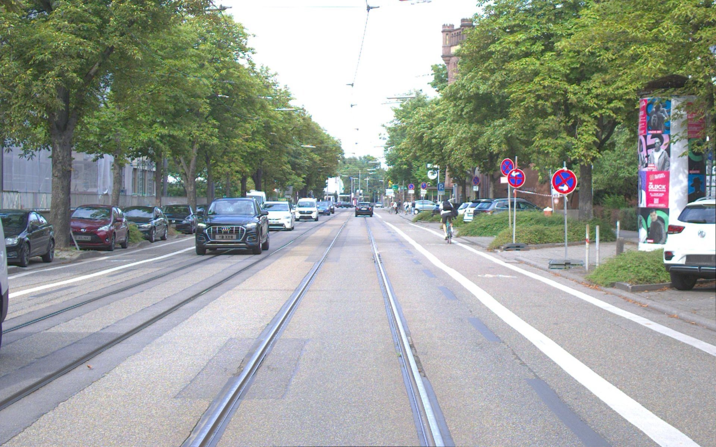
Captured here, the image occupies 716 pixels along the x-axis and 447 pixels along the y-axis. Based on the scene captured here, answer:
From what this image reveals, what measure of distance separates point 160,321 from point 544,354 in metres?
5.33

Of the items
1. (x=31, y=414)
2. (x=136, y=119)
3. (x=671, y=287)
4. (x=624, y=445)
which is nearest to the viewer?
(x=624, y=445)

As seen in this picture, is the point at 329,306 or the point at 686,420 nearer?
the point at 686,420

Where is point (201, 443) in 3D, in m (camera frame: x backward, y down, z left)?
(-8.05, 1.41, 0.97)

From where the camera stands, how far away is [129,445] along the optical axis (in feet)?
25.7

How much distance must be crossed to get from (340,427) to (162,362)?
3601mm

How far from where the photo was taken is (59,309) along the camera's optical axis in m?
17.7

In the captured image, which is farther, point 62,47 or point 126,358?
point 62,47

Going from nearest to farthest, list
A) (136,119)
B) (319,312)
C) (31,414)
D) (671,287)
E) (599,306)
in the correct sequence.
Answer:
(31,414)
(319,312)
(599,306)
(671,287)
(136,119)

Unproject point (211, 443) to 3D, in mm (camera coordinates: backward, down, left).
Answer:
(-7930, 1383, 894)

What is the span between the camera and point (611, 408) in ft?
31.3

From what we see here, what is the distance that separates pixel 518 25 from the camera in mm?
44282

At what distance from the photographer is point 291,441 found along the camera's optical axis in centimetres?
807

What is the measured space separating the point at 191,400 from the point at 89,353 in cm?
324

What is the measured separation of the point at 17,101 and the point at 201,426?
26548mm

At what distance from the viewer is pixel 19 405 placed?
9.49 meters

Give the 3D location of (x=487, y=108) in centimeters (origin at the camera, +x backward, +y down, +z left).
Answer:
(-7131, -613, -734)

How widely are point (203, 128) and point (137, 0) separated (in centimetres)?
3046

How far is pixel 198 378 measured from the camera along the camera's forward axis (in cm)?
1091

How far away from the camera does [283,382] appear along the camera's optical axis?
35.0 ft

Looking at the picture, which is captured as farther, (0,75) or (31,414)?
(0,75)

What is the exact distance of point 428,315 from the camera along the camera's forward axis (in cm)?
1697

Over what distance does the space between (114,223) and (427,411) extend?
1309 inches
